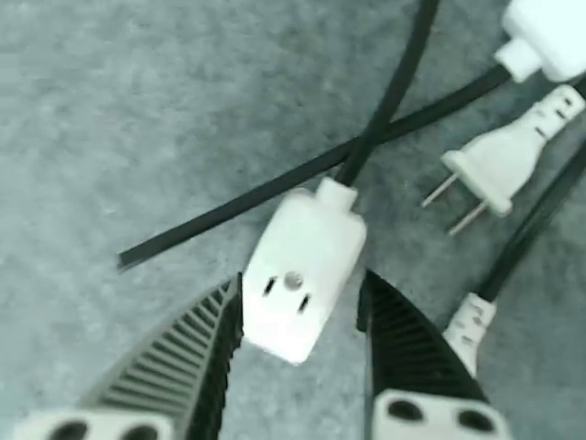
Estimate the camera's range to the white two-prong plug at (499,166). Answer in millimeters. About 146 mm.
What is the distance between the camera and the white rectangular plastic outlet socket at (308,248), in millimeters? Maybe 141 mm.
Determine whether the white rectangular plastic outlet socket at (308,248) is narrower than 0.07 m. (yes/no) yes
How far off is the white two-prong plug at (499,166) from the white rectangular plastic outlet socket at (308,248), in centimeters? Just about 7.3 cm.
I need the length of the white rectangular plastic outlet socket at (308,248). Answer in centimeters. Somewhere around 6.4 cm.
